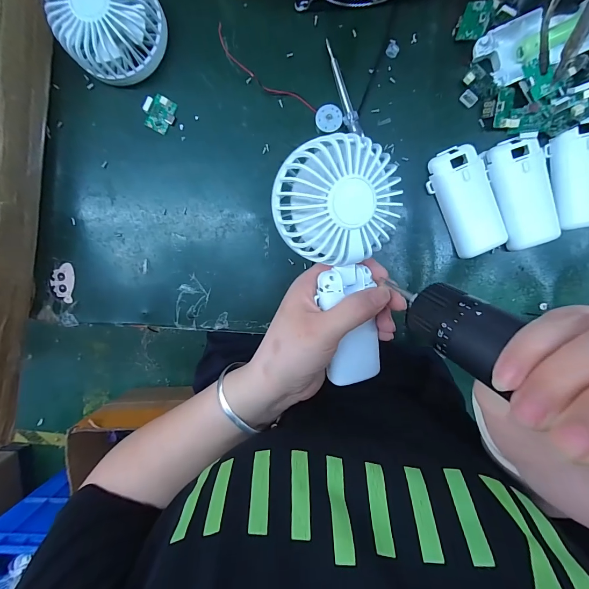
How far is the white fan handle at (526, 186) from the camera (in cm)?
27.6
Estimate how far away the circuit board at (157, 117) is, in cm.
28.9
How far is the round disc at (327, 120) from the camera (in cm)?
28.2
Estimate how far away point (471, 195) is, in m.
0.27
